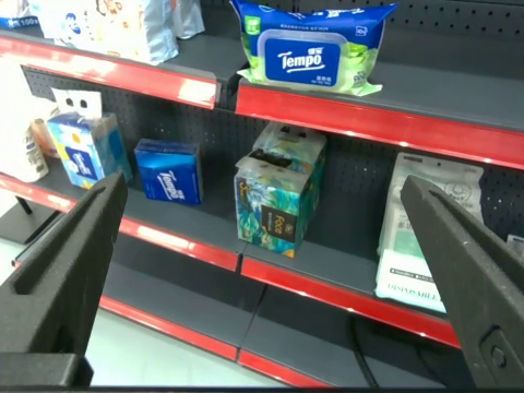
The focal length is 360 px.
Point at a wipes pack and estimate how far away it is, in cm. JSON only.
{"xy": [311, 49], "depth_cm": 43.6}
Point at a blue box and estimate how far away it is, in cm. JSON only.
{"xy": [168, 173], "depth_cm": 82.3}
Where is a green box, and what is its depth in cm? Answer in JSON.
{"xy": [278, 191], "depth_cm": 64.7}
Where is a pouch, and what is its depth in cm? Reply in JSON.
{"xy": [403, 253], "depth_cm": 68.6}
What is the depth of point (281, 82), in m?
0.48
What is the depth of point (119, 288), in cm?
111.3
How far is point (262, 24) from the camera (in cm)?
44.3
